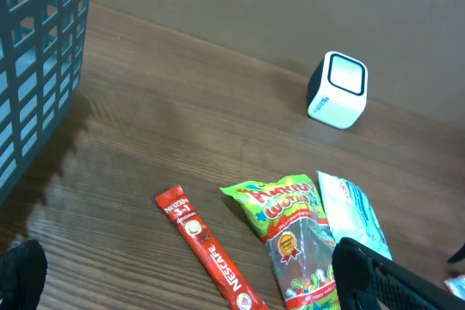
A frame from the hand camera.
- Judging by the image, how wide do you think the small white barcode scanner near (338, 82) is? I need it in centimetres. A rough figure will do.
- 11 cm
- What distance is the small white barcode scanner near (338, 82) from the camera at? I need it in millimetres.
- The camera is 496 mm from the small white barcode scanner near (338, 82).
